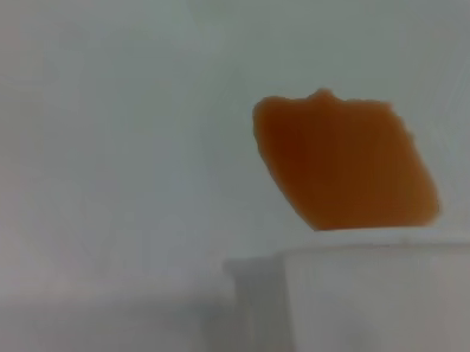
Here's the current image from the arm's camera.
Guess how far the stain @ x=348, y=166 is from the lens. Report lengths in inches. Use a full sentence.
Looking through the camera, the stain @ x=348, y=166 is about 9.2 inches away.
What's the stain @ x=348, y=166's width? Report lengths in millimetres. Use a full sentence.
Width-wise, the stain @ x=348, y=166 comes in at 51 millimetres.
